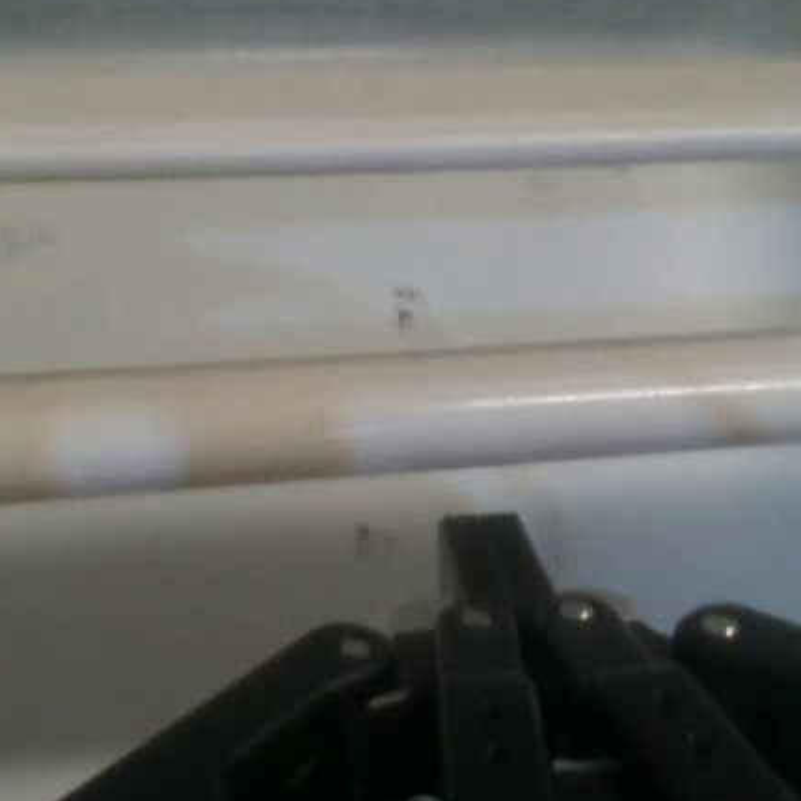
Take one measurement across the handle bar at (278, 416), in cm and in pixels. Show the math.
True size ≈ 1.8 cm
Edges: (274, 366), (283, 479)
Size in pixels = √((283 − 274)² + (479 − 366)²) = 113 px
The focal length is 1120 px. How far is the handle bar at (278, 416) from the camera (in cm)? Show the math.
Depth = focal length × true size / size in pixels = 1120 × 1.8 / 113 = 17.8 cm
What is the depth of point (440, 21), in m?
0.416
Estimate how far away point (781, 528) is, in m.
0.330
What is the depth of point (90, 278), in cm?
34.2
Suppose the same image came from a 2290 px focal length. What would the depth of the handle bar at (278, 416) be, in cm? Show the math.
Depth = focal length × true size / size in pixels = 2290 × 1.8 / 113 = 36.5 cm
